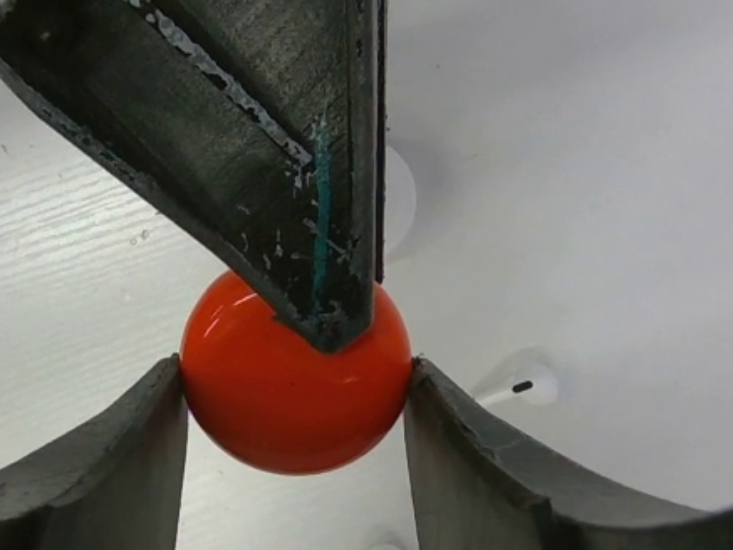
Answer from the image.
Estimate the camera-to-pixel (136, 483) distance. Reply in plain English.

Pixel (136, 483) has a depth from the camera of 3.7 in.

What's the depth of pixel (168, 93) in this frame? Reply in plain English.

Pixel (168, 93) lies at roughly 4.1 in from the camera.

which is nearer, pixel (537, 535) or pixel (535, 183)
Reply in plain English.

Of pixel (537, 535) and pixel (535, 183), the one in front from the camera's view is pixel (537, 535).

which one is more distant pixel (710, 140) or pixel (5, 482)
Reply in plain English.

Of pixel (710, 140) and pixel (5, 482), the camera is farther from pixel (710, 140).

